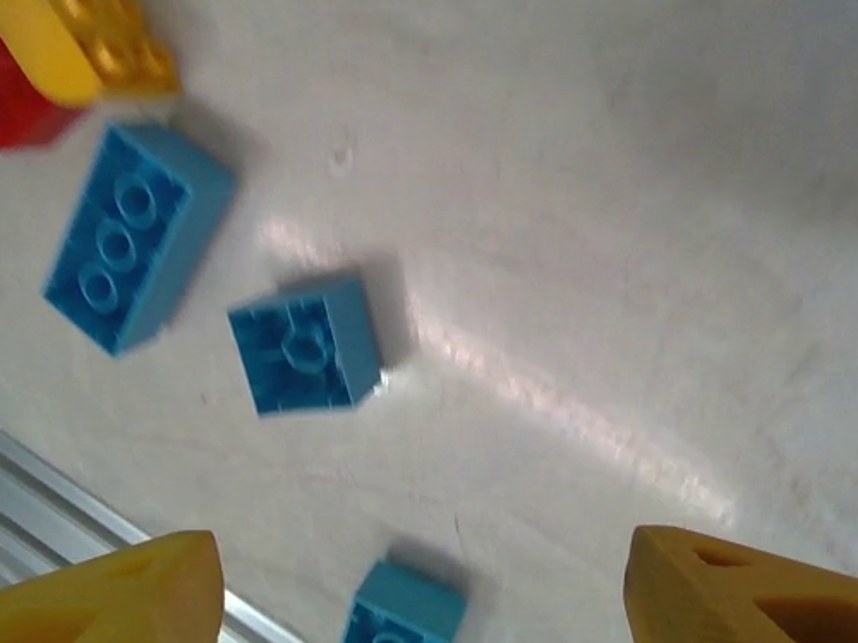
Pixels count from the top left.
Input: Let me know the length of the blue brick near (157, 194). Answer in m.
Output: 0.067 m
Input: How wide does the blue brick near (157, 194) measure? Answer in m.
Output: 0.036 m
